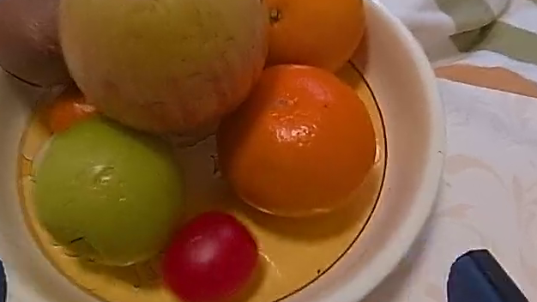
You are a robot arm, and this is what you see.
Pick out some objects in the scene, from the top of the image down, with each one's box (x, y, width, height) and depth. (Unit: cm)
orange fruit: [217, 65, 160, 152]; 17.6 cm
small orange tomato: [41, 86, 57, 49]; 21.2 cm

